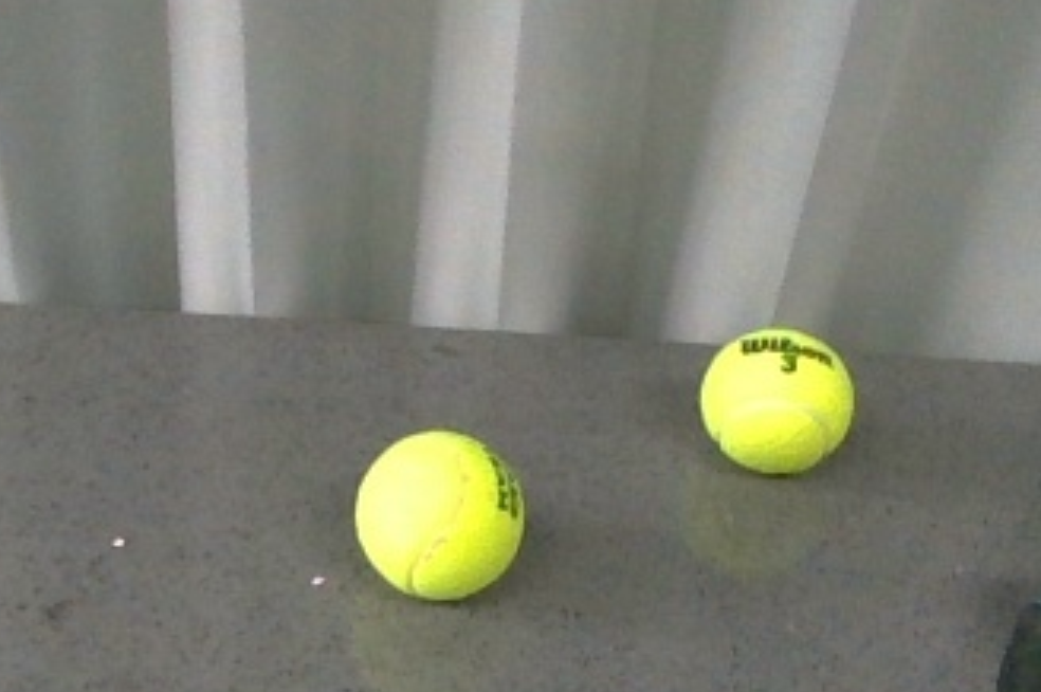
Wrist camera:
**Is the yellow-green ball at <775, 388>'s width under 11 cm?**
Yep

